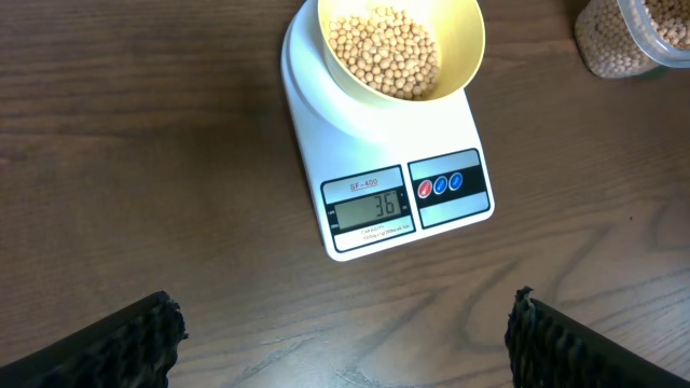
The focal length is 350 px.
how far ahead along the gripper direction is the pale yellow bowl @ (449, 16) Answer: 22.8 centimeters along the approach axis.
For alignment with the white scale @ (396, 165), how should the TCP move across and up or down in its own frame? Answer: The alignment correction needed for the white scale @ (396, 165) in the gripper frame is 3.9 centimeters to the right and 3.0 centimeters down.
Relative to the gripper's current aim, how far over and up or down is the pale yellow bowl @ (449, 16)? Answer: 7.8 centimeters to the right and 7.7 centimeters up in the gripper's frame.
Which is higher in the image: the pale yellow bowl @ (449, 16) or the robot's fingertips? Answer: In the image, the pale yellow bowl @ (449, 16) appears higher than the robot's fingertips.
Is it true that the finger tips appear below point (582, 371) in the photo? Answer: No.
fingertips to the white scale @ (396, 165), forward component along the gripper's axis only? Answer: Approx. 19.0 centimeters.
